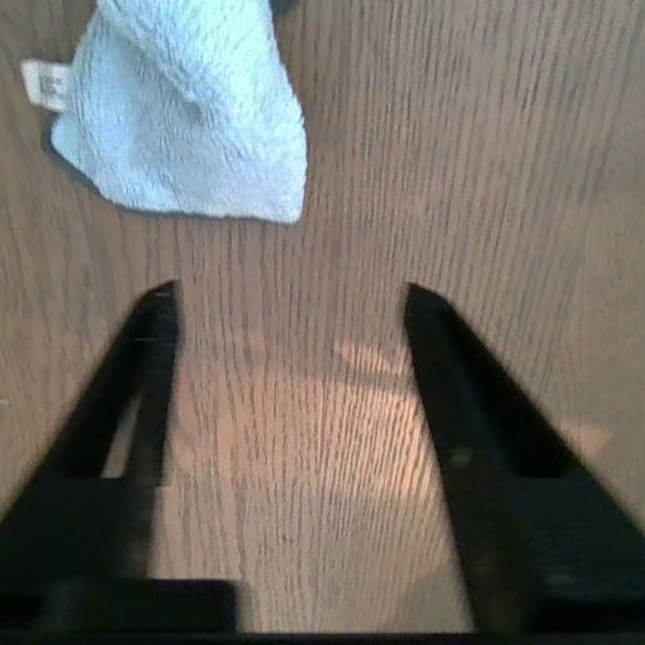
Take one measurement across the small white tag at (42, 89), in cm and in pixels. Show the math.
Real size ≈ 2.0 cm
Opposite edges: (40, 105), (46, 61)
Size in the image = √((46 - 40)² + (105 - 61)²) = 44 px
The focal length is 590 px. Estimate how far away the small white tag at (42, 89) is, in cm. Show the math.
Distance = focal length · real size / size in the image = 590 · 2.0 / 44 = 26.8 cm
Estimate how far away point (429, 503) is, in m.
0.39
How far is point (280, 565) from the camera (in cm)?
43.1
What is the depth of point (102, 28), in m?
0.24
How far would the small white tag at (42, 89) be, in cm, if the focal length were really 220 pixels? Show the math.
Distance = focal length · real size / size in the image = 220 · 2.0 / 44 = 10.0 cm
